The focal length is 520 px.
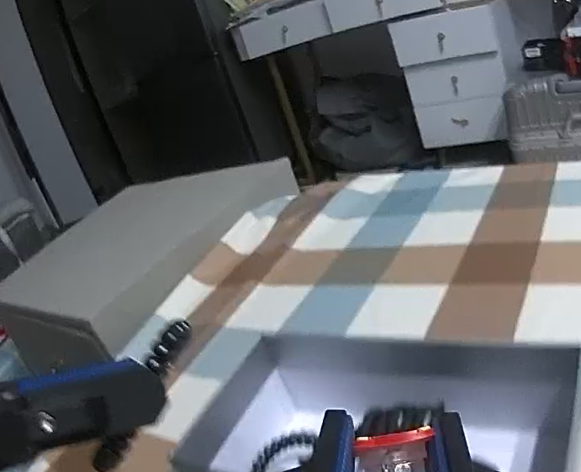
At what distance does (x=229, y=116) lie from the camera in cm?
204.0

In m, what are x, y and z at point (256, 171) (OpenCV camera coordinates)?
(-0.046, -0.086, 0.693)

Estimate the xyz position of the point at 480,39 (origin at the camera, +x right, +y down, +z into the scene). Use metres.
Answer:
(0.558, -0.624, 1.452)

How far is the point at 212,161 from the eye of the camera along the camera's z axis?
87.82 inches

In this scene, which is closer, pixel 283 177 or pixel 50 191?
pixel 283 177

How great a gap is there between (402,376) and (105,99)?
2516mm

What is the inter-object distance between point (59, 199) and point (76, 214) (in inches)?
6.45

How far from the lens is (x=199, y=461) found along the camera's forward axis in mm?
244

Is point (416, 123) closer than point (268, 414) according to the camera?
No

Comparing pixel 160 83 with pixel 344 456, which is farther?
pixel 160 83

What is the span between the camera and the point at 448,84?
157.9cm

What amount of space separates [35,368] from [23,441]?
2.341 feet

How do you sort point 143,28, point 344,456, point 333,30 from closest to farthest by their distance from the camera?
point 344,456 → point 333,30 → point 143,28

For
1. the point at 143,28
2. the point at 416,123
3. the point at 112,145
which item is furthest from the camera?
the point at 112,145

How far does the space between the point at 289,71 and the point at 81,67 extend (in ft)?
3.850

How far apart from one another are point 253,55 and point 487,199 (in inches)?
62.18

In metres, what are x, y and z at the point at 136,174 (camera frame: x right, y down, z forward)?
(-0.804, -0.327, 2.602)

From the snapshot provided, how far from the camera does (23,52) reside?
258.1 centimetres

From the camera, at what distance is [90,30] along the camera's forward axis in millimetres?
2242

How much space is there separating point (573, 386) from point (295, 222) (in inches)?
16.44

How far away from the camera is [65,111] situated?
266.0 centimetres

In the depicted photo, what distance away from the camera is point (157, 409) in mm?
149

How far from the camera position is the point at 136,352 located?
18.24 inches
